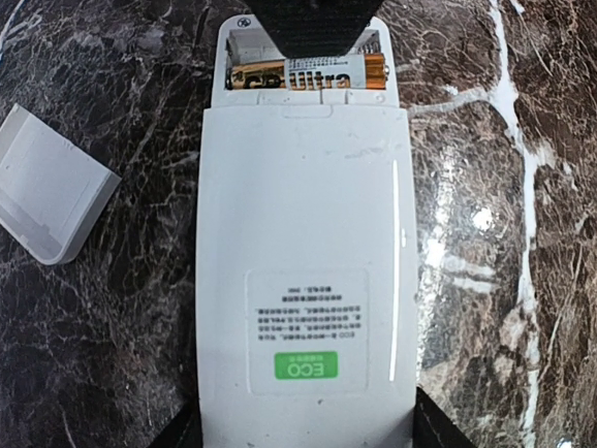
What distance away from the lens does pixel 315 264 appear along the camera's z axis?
0.083 meters

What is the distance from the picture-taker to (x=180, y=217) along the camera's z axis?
0.103m

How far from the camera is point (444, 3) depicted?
117mm

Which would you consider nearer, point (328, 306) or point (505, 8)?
point (328, 306)

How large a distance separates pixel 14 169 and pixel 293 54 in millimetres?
108

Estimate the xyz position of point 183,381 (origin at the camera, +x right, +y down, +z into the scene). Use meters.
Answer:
(-0.035, 0.048, 0.097)

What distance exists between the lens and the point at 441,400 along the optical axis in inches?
3.33

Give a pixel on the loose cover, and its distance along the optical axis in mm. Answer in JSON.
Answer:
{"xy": [43, 198], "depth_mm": 100}

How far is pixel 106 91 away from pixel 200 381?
100mm

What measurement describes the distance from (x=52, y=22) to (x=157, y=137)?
3.36 inches

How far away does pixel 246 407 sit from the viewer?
0.077 m

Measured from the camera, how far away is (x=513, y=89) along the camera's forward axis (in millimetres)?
113

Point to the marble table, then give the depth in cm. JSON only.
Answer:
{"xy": [526, 283], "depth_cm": 10.5}

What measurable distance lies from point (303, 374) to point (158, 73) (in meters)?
0.104

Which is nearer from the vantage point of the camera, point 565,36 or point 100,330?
point 100,330

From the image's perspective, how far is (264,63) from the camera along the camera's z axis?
0.091 metres

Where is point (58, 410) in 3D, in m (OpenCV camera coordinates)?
(-0.085, 0.066, 0.093)

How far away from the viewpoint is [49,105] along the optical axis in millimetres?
105
